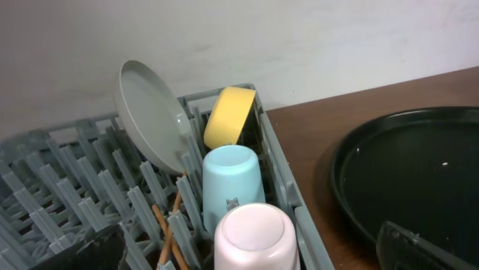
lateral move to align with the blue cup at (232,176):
1.9 centimeters left
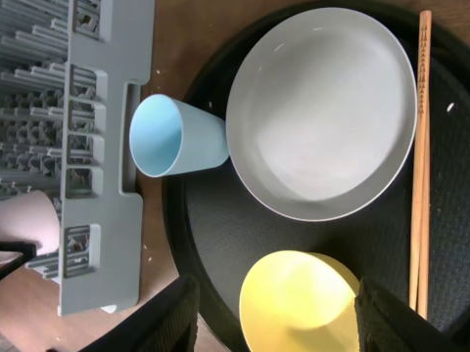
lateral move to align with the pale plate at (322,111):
4.3 centimeters right
